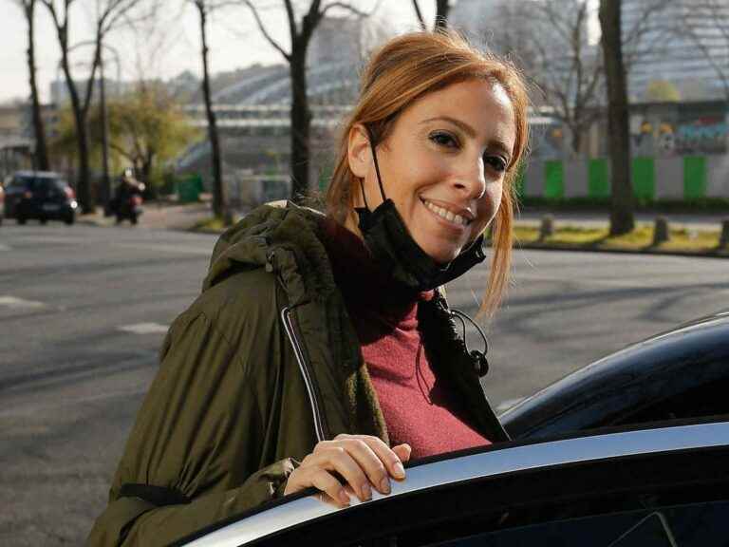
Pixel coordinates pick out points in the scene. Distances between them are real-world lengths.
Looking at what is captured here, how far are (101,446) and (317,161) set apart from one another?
474 centimetres

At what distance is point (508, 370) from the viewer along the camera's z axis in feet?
31.4

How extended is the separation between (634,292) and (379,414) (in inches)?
519

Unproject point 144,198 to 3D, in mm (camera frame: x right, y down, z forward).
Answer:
(-10303, -3494, 64625)

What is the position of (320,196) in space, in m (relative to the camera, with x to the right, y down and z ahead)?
(-0.08, -0.14, 2.54)

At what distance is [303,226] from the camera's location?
216cm

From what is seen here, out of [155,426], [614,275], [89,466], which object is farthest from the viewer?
[614,275]

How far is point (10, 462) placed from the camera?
700cm

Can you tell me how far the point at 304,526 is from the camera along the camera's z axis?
5.22ft

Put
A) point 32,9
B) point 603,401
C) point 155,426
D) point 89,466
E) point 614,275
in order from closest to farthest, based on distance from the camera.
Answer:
1. point 155,426
2. point 603,401
3. point 89,466
4. point 614,275
5. point 32,9

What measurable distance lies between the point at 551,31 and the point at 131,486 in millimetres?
70502

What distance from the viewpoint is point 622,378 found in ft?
11.0

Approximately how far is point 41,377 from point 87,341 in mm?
1984

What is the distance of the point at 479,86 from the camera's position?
2.22 metres

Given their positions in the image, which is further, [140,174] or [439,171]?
[140,174]

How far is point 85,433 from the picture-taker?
768 cm

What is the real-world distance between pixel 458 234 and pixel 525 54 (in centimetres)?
6435

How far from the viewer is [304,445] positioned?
1981 mm

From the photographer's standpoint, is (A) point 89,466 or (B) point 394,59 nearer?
(B) point 394,59

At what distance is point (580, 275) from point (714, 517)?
635 inches

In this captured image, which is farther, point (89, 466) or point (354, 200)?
point (89, 466)

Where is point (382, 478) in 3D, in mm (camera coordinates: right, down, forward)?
(20, 238, 1605)

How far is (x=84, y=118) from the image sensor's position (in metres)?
56.4
